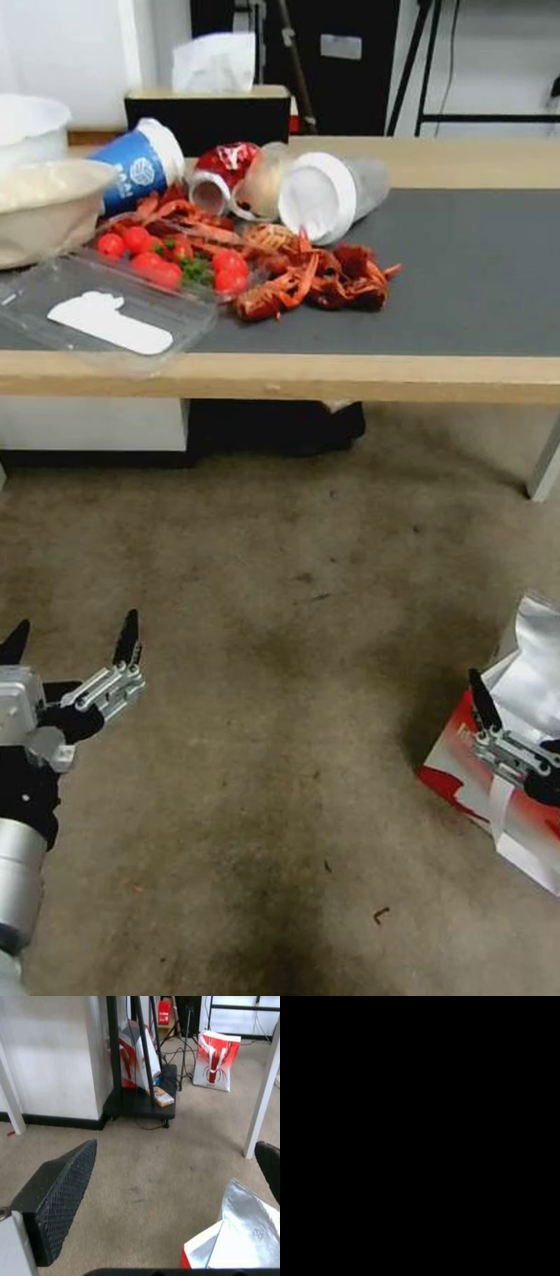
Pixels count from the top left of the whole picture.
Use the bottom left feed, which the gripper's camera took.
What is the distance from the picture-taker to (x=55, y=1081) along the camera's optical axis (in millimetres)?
1040

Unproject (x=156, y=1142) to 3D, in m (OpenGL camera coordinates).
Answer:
(0.088, -0.027, -1.030)

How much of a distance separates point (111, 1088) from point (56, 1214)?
124.4cm

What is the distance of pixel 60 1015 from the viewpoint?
2.928ft

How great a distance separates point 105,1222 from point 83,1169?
0.664 meters

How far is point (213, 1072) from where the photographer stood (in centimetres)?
139.6

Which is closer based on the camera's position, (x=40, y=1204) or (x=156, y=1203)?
(x=40, y=1204)

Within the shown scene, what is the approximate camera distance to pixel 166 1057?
1.995 m

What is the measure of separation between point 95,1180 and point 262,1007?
2.600m

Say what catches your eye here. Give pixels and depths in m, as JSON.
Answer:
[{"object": "black cart", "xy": [142, 1100], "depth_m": 1.189}]

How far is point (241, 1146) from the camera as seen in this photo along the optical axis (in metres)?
0.992

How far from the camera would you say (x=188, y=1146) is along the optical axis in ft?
3.276

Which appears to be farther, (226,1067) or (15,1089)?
(226,1067)

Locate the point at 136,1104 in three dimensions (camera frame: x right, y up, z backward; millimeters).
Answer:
(-16, 137, -1153)

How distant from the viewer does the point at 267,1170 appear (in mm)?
104

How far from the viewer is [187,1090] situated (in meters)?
1.467

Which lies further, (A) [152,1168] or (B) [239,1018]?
(B) [239,1018]

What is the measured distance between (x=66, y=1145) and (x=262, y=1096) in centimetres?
95.2
